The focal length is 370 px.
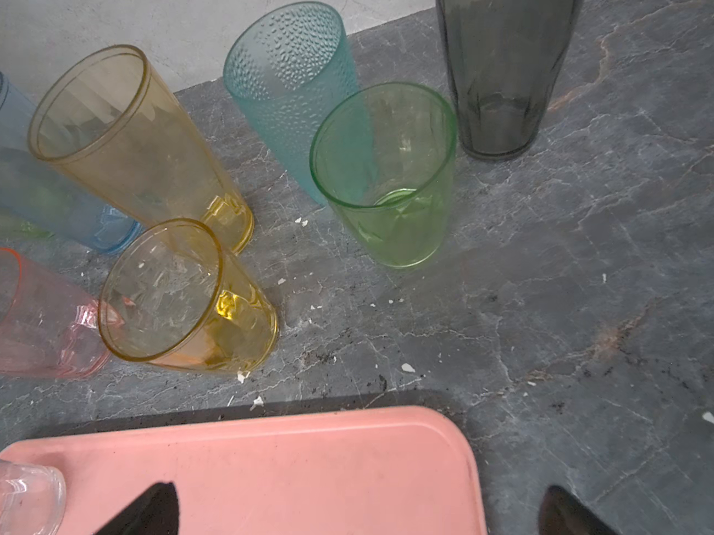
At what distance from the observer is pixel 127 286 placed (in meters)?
0.230

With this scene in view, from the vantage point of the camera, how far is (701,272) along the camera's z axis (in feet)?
0.721

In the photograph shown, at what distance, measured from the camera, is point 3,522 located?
0.230 metres

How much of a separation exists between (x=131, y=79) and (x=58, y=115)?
5.0 centimetres

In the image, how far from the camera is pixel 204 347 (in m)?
0.207

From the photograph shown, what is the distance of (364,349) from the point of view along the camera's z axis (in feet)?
0.844

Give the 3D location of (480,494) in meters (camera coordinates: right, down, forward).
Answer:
(0.066, 0.114, 0.192)

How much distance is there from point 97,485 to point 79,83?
264 mm

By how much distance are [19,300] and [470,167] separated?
33.2cm

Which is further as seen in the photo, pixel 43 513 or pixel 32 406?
pixel 32 406

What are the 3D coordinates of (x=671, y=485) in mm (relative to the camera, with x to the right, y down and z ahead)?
(160, 104, 182)

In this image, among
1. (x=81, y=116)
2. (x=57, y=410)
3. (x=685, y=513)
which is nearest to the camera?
(x=685, y=513)

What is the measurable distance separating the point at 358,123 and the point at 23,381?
0.371 meters

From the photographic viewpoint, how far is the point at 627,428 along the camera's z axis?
0.197m

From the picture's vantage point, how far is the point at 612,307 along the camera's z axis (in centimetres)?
22.5

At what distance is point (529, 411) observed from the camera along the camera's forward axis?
213 mm

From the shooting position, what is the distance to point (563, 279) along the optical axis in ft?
0.787

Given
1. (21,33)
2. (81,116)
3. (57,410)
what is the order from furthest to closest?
(21,33) → (57,410) → (81,116)

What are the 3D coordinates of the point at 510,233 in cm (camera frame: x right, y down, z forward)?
(10.9, -2.2, 26.3)

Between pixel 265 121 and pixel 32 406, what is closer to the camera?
pixel 265 121

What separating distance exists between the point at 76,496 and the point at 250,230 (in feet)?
0.761

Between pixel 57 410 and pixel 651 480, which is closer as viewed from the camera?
pixel 651 480

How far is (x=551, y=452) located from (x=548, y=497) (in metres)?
0.139
